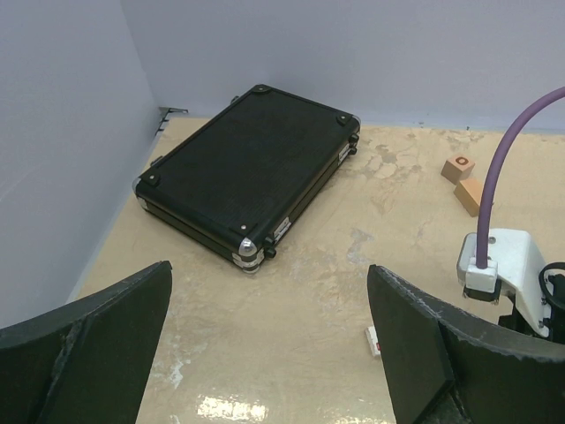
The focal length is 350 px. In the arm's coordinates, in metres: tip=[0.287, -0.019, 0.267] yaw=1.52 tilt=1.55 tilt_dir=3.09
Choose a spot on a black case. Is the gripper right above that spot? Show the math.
Black case: pixel (234, 185)
Going straight down, the gripper lands at: (289, 404)
Error right in the image ≈ -0.066 m
Error up in the image ≈ 0.242 m
Image right, in the arm's axes = (cos(yaw), sin(yaw)) = (cos(1.52), sin(1.52)) = (0.051, 0.999)
Image up, in the arm's axes = (-sin(yaw), cos(yaw)) = (-0.999, 0.051)
Move = error right * image right + error up * image up = -0.066 * (0.051, 0.999) + 0.242 * (-0.999, 0.051) = (-0.245, -0.054) m
Goal = tip + move = (0.287, -0.019) + (-0.245, -0.054) = (0.042, -0.073) m
Length of the move = sqrt((-0.245)^2 + (-0.054)^2) = 0.251 m
Lined up (within 0.02 m)? 0.251 >= 0.02, so no
